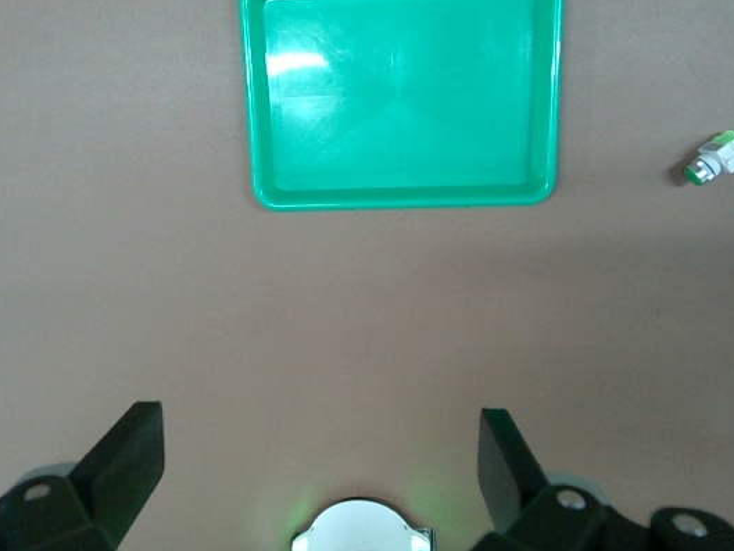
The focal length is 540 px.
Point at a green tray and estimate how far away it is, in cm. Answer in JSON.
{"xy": [400, 85], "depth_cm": 59.6}
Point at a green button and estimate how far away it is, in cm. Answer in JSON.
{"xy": [719, 160], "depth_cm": 56.8}
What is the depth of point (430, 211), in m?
0.63
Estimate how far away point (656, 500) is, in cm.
70.1
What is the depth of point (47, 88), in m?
0.62
